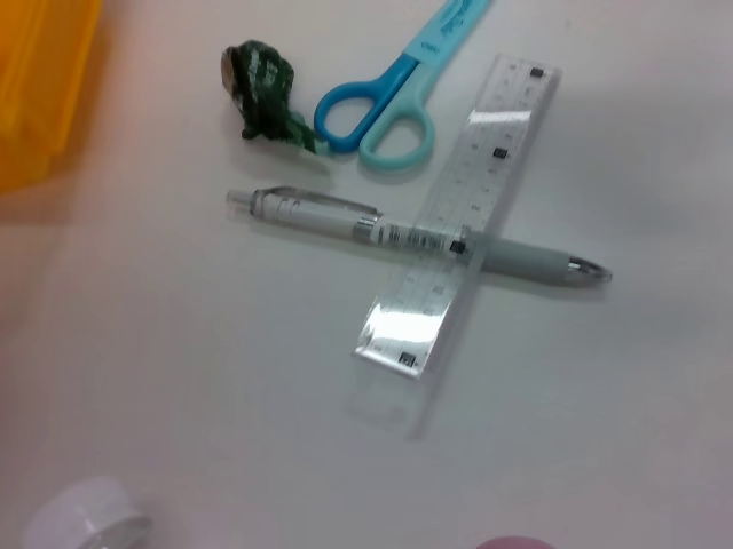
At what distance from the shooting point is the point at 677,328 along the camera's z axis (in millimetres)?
257

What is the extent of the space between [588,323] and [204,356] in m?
0.143

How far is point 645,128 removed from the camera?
29.5cm

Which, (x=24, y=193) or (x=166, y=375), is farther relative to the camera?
(x=24, y=193)

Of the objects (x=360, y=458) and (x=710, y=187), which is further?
(x=710, y=187)

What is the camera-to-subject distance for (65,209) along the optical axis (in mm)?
291

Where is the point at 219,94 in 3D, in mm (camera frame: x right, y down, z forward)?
(-63, -82, 314)

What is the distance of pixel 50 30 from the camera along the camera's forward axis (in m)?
0.263

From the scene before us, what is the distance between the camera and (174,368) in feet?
0.850

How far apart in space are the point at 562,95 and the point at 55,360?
234mm

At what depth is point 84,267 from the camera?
27.9cm

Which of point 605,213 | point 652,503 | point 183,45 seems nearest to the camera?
point 652,503

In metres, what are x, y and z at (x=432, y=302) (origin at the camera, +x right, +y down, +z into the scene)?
(0.028, 0.009, 0.262)

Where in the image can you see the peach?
[515, 542]

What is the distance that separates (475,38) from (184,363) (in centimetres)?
19.4

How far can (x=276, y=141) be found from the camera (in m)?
0.300

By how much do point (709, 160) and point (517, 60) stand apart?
0.091 meters

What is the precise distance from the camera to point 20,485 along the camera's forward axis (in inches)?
9.57
